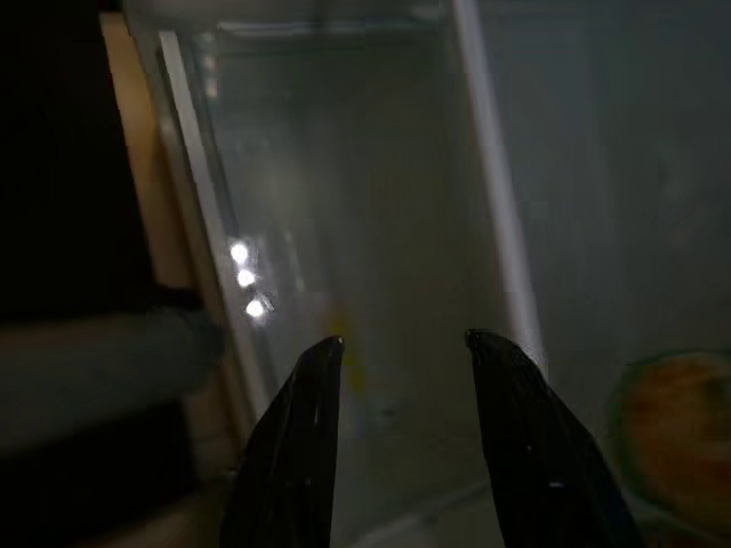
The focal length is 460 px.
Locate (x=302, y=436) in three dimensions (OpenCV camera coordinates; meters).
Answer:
(-0.011, 0.028, 0.077)

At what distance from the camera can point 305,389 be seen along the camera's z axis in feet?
0.286

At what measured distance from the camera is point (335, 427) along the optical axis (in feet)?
0.292

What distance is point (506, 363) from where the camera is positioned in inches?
3.53

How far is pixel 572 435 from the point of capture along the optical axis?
7.7cm

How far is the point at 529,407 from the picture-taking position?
7.9cm

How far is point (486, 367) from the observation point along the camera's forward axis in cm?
9.3

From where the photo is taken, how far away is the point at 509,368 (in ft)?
0.288

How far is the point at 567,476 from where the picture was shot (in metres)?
0.070

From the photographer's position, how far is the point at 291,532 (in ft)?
0.219
